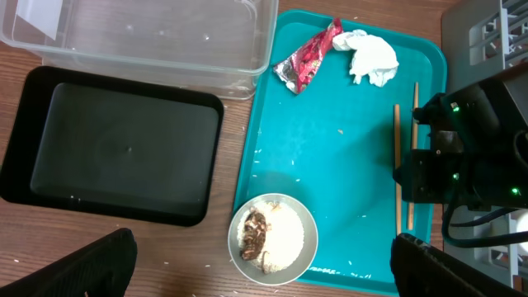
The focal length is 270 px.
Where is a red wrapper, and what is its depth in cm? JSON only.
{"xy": [295, 70], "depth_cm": 40.5}
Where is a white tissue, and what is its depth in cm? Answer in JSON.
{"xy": [374, 62], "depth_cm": 40.7}
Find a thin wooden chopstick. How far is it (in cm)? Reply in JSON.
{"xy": [397, 106], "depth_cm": 43.9}
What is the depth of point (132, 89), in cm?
39.2
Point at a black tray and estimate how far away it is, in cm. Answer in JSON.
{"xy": [110, 153], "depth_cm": 38.9}
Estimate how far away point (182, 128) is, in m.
0.403
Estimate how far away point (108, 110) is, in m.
0.395
